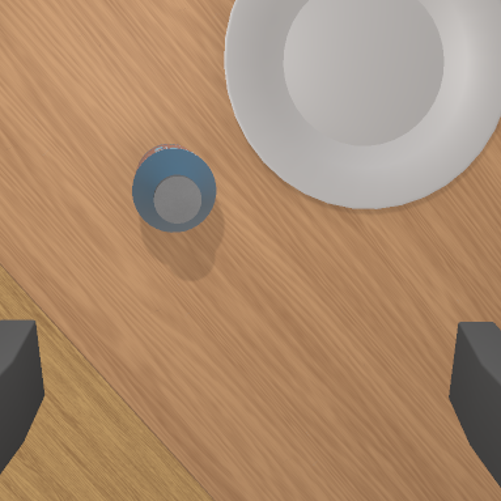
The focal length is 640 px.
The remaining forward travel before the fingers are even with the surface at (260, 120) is 42 centimeters.
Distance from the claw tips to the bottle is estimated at 25 centimeters.
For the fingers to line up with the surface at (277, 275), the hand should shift 3 centimeters right.
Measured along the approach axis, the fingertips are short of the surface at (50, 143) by 41 centimeters.
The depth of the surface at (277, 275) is 60 centimeters.
